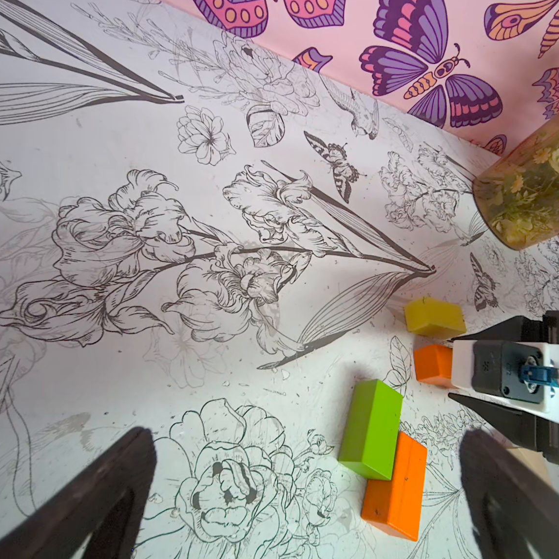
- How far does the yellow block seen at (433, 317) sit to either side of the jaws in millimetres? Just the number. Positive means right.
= 127
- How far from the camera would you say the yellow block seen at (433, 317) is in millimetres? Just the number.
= 336
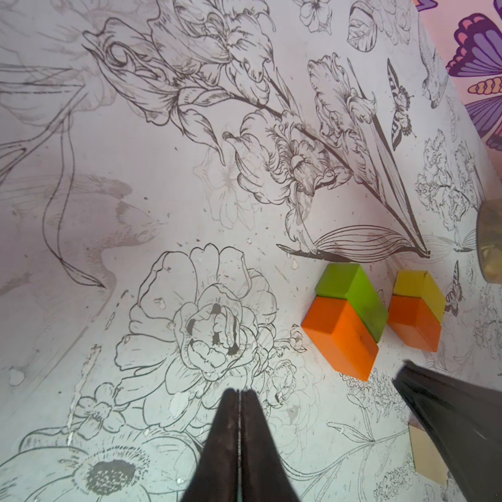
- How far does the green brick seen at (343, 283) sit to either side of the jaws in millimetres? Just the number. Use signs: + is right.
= 78
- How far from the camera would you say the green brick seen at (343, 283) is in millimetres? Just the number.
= 219
